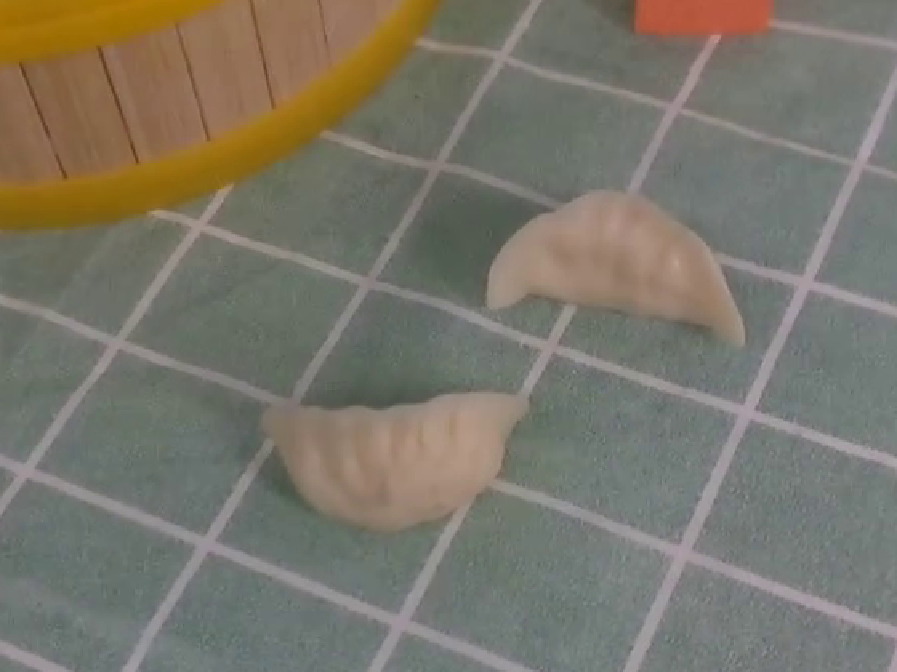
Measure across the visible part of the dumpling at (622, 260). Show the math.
True size: about 5.0 cm
Opposite edges: (506, 243), (723, 275)
Size in pixels = sqrt((723 - 506)^2 + (275 - 243)^2) = 219 px
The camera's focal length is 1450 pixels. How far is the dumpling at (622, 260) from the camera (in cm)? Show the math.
Distance from the camera = focal length * true size / size in pixels = 1450 * 5.0 / 219 = 33.1 cm
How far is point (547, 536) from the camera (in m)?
0.32
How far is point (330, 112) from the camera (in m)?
0.38
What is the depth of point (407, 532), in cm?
32.1
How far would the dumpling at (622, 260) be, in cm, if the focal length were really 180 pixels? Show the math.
Distance from the camera = focal length * true size / size in pixels = 180 * 5.0 / 219 = 4.1 cm
